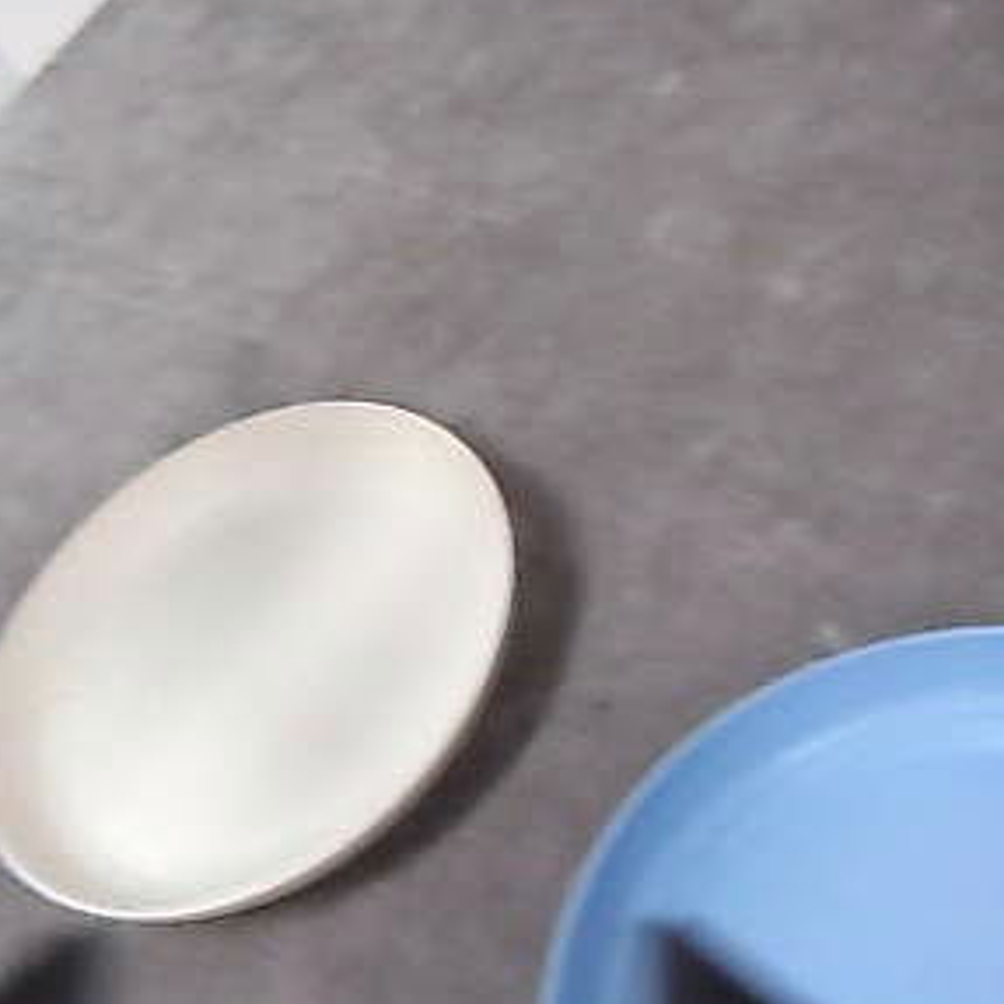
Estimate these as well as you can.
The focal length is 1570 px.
(1) Is the breadth of the white plate smaller than 0.5m? True or false?
Solution: true
